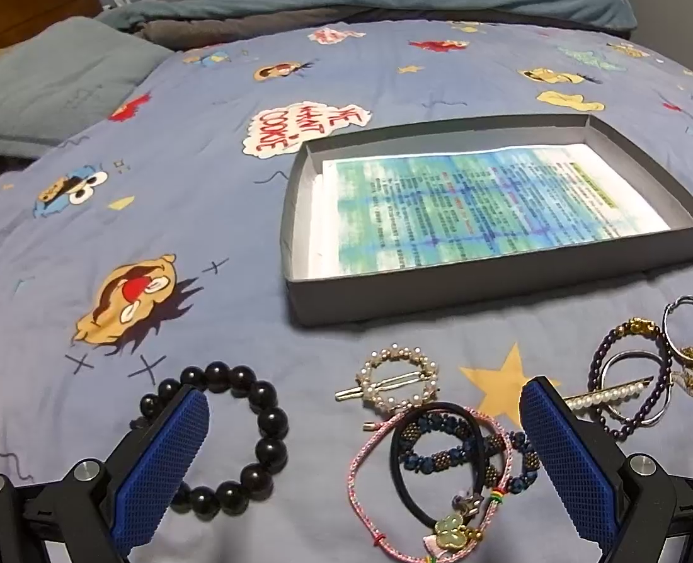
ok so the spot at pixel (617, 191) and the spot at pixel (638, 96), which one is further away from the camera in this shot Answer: The spot at pixel (638, 96) is further.
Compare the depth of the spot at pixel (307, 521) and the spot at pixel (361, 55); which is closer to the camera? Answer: Pretty sure it's the spot at pixel (307, 521).
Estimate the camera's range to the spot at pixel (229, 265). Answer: Looks like 10.6 inches.
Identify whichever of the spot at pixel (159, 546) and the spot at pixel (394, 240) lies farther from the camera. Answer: The spot at pixel (394, 240) is further away.
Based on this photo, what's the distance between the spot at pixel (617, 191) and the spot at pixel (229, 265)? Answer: Roughly 12.6 inches in a straight line.
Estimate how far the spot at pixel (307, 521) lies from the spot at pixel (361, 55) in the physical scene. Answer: Roughly 29.6 inches in a straight line.
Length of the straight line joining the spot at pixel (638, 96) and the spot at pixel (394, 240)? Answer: About 21.8 inches apart.
